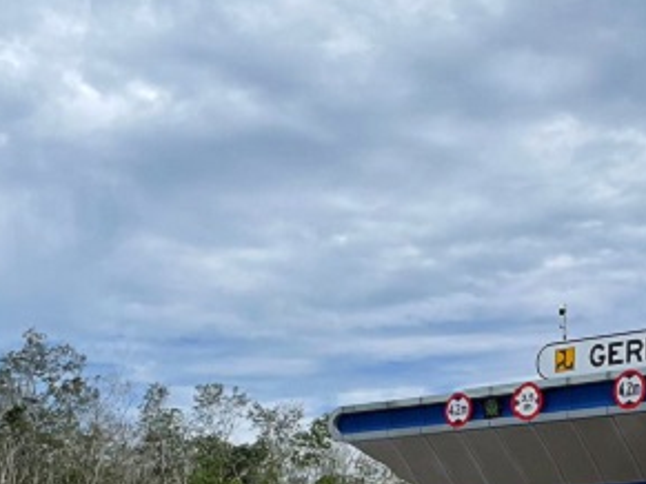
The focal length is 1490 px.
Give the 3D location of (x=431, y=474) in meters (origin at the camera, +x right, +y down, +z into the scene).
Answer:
(2.75, 5.90, 37.51)

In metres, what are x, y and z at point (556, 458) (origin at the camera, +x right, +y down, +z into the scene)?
(5.44, 5.07, 34.31)

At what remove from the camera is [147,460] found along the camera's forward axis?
77.5 m

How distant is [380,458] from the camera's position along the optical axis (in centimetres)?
3883

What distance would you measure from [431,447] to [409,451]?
829mm

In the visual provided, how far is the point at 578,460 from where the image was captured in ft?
111

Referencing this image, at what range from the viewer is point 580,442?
33.3m

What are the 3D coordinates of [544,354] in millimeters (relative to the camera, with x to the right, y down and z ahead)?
(5205, 2627, 34581)

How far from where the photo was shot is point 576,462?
3405 centimetres

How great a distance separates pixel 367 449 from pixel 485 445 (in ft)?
12.5

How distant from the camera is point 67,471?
7328 cm

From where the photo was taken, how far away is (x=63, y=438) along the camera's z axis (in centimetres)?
7349

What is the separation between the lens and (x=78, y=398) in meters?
75.5

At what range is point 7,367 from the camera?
7402 cm
